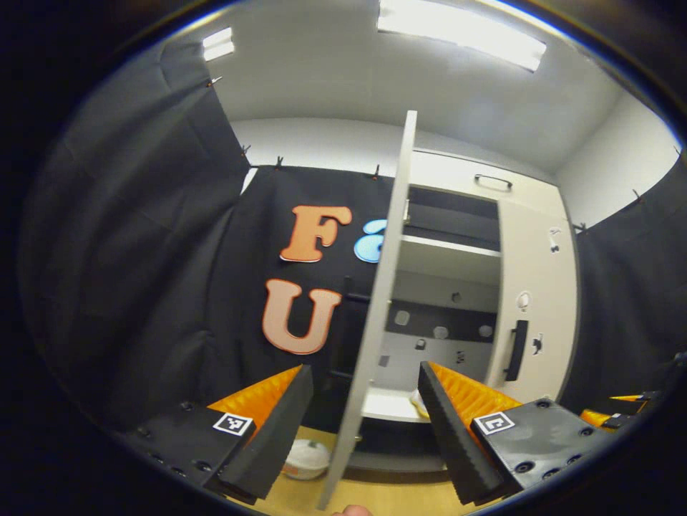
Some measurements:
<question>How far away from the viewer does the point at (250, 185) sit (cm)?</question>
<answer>113.4 centimetres</answer>
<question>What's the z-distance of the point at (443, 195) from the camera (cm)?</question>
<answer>53.7 centimetres</answer>
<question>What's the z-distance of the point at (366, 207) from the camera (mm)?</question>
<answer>1033 millimetres</answer>
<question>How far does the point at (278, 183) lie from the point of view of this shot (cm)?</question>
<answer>118.1 centimetres</answer>
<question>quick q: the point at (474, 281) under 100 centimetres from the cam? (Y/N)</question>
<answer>Y</answer>
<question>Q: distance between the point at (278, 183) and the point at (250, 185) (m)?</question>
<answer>0.158 metres</answer>
